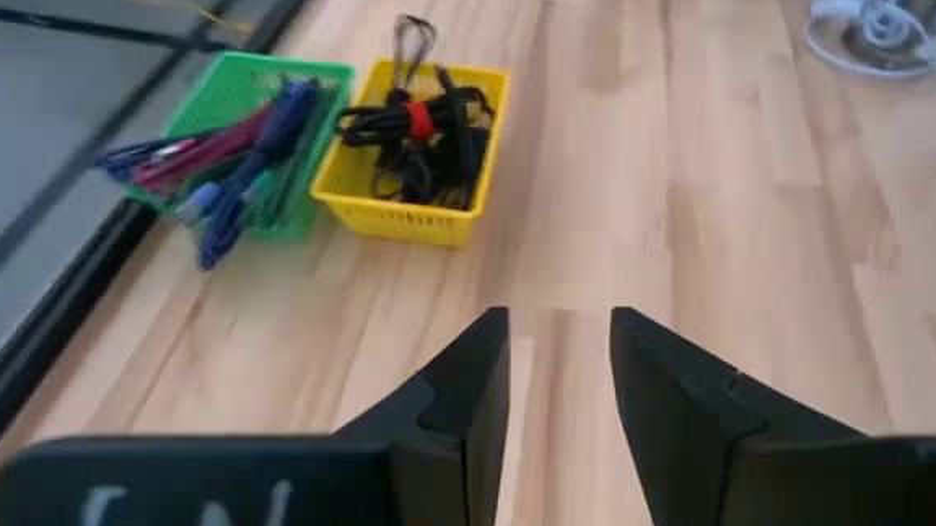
To line the gripper up with the yellow plastic basket at x=383, y=219, it needs to move 10.1 cm to the left.
Relative to the end effector, the green basket at x=241, y=82 falls on the left.
The axial distance from the jaws to the green basket at x=241, y=82 is 34.4 cm.
The forward offset of the yellow plastic basket at x=383, y=219 from the gripper's fingertips along the gripper's axis is 24.7 cm.
